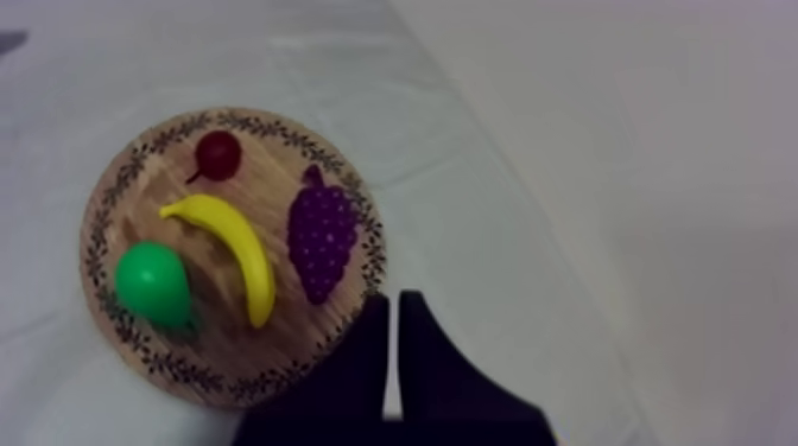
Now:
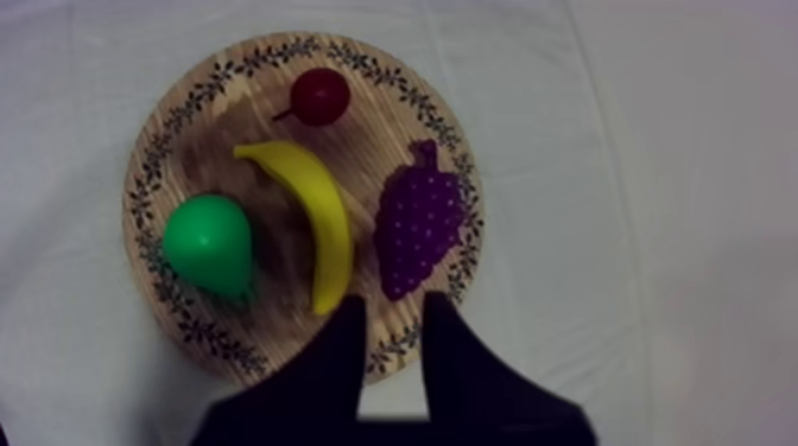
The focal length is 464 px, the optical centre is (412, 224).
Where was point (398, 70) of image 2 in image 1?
[277, 122]
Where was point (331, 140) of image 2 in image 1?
[237, 188]
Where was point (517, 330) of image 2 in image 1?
[443, 312]
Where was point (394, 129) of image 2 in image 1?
[285, 168]
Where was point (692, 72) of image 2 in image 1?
[530, 48]
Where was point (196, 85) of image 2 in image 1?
[121, 168]
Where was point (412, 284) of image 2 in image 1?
[329, 284]
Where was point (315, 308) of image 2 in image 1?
[253, 325]
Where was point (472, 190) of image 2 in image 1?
[363, 201]
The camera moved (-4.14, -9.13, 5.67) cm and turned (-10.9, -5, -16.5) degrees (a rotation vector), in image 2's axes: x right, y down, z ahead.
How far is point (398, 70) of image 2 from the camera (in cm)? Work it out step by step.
Match in image 1: (277, 122)
Lens distortion: small
With the camera's turn undone = (277, 122) rotated by (10.9, 5, 16.5) degrees = (361, -3)
Shift in y = -3 - 70 = -73 px
Pixels from centre = -3 - 224 = -227 px
Depth = (focal length * move down - pixels from centre * move ahead) / shift = (464 * (-9.13) - (-227) * 5.67) / (-73) = (-4236.32 - (-1287.09)) / (-73) = -2949.23 / (-73) = 40.4 cm
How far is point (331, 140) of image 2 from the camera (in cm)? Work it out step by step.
Match in image 1: (237, 188)
Lens distortion: too large to triangulate
Depth ≈ 38.0 cm
